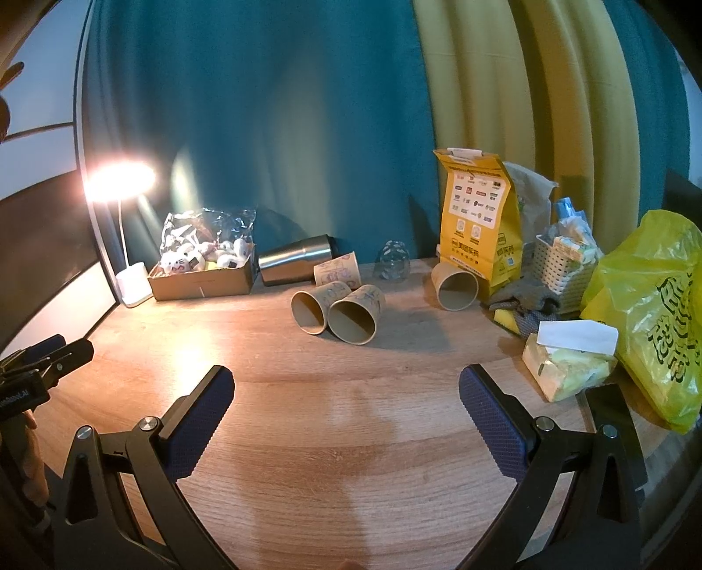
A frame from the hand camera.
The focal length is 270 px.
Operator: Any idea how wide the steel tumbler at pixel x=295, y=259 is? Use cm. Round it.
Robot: My estimate is 8 centimetres.
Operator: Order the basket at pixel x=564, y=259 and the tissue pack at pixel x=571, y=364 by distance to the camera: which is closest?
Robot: The tissue pack, by the look of it.
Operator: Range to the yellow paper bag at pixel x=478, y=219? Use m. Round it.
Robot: Its depth is about 0.40 metres.
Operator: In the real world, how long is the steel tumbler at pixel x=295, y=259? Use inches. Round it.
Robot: Estimated 6 inches.
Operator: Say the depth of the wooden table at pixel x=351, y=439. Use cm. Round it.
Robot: Looks like 25 centimetres.
